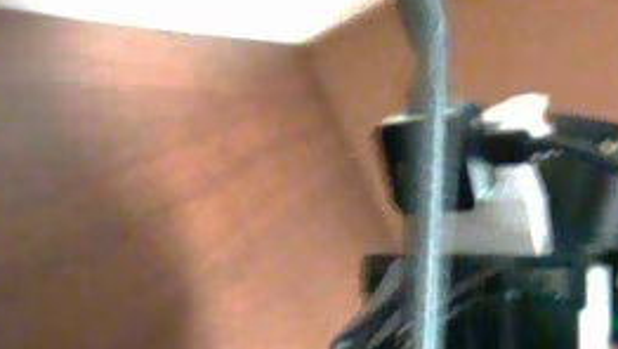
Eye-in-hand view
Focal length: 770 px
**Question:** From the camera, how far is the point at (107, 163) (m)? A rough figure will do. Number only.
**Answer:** 0.36

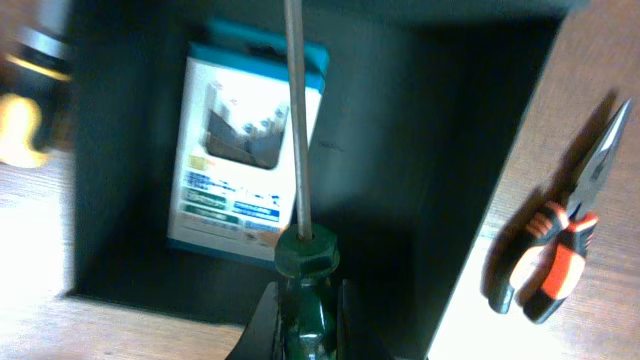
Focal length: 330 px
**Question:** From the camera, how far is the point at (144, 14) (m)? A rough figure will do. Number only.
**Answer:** 0.18

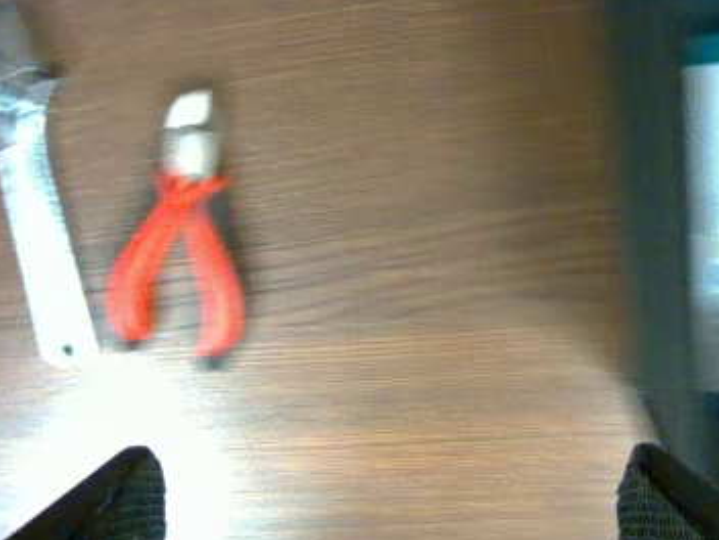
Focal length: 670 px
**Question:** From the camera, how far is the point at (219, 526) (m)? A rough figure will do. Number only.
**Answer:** 0.33

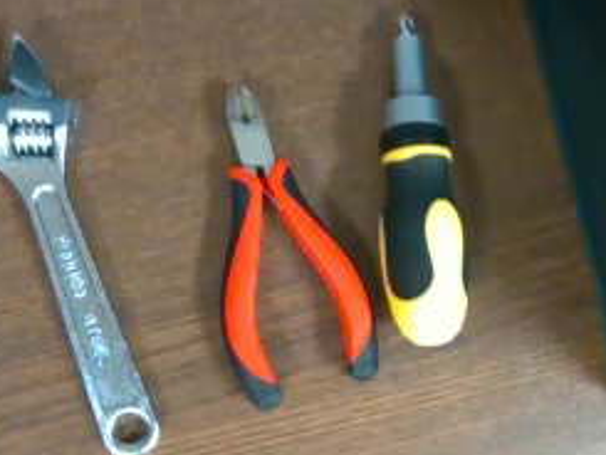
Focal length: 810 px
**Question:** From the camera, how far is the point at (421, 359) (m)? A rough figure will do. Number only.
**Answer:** 0.29

